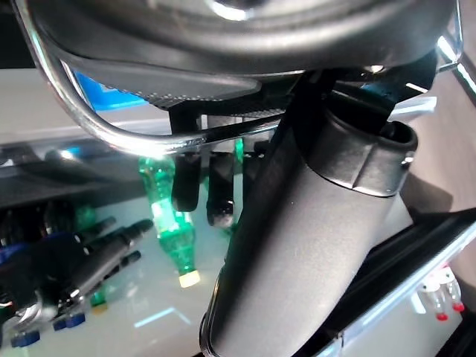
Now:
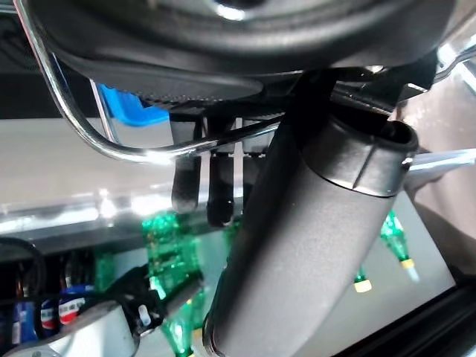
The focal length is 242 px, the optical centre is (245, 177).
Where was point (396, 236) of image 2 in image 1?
hidden
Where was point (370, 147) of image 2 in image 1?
on the gripper
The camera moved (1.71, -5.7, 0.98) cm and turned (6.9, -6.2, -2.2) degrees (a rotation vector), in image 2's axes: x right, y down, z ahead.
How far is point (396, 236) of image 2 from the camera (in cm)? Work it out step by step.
In image 1: hidden, so can't triangulate
Depth ≈ 59.6 cm
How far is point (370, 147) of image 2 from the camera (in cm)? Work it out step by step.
In image 1: it moves with the camera, so can't triangulate
Depth ≈ 7.4 cm
